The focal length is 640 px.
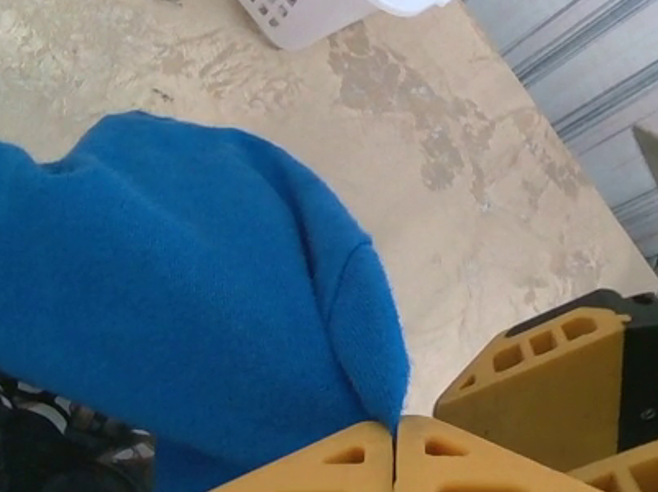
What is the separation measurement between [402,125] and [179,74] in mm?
173

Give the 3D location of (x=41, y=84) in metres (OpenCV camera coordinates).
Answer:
(-0.136, -0.077, 0.312)

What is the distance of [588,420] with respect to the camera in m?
0.189

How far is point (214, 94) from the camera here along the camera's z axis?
37.3 centimetres

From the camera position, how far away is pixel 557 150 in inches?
23.54

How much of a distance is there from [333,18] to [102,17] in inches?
4.94

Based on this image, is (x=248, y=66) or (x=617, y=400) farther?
(x=248, y=66)

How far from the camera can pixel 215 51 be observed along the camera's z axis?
0.386 m

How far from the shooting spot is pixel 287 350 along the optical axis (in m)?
0.123

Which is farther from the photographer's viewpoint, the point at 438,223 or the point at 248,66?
the point at 438,223

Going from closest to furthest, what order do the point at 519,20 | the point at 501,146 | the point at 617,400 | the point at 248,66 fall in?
the point at 617,400 < the point at 248,66 < the point at 501,146 < the point at 519,20

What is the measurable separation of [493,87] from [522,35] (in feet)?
0.407

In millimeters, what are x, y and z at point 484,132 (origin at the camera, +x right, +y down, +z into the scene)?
(133, -97, 531)

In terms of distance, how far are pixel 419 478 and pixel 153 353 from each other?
80 millimetres

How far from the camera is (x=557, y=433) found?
0.626ft

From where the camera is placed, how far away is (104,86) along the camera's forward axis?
0.332 metres

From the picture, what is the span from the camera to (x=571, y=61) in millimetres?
632
